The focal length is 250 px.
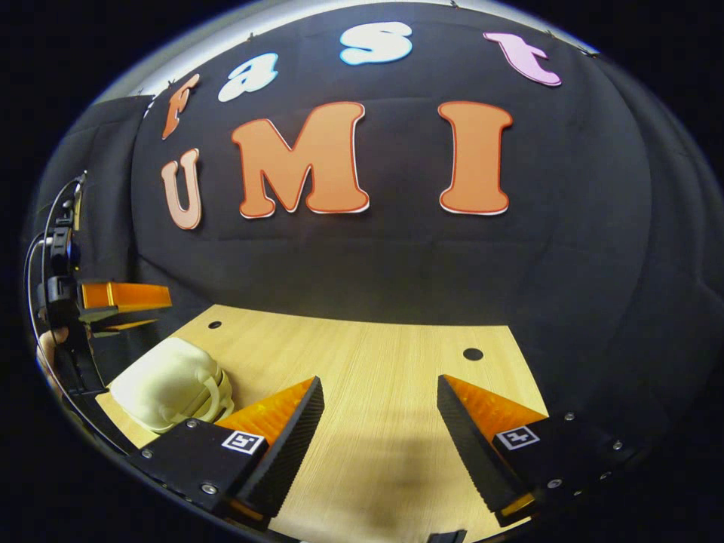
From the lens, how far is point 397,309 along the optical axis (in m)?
0.651

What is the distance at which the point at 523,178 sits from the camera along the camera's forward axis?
39.7 cm

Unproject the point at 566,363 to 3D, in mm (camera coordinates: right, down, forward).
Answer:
(616, 313, 480)

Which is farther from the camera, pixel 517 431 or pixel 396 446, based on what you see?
pixel 396 446

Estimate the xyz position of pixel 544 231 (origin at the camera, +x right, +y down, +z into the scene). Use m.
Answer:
(0.420, -0.111, 0.438)

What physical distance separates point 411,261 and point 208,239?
0.643 metres

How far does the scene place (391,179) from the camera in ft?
1.560

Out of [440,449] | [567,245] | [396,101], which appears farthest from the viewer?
[567,245]

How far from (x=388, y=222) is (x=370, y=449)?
0.518m

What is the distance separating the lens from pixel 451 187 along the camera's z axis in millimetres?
453

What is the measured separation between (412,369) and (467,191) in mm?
459

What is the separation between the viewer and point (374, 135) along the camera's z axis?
42.9cm

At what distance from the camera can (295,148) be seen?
476 millimetres

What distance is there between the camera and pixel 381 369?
20.00 inches

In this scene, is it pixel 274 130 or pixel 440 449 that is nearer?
pixel 440 449

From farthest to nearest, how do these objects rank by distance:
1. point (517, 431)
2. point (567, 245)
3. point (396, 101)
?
1. point (567, 245)
2. point (396, 101)
3. point (517, 431)

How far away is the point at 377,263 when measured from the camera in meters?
0.590

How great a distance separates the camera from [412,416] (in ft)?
1.211

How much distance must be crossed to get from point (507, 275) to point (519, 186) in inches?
9.76

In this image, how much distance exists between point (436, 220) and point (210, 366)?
576 mm

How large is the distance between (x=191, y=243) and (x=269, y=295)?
1.230 ft

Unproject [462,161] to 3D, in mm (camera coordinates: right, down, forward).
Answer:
(202, -259, 417)

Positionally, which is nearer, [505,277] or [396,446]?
[396,446]
